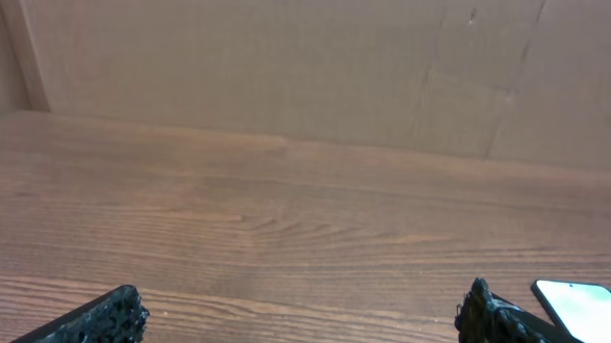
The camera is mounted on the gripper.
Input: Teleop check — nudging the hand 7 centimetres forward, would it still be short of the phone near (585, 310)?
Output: Yes
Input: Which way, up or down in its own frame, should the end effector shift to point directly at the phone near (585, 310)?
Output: Down
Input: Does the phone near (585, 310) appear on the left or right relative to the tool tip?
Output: Right
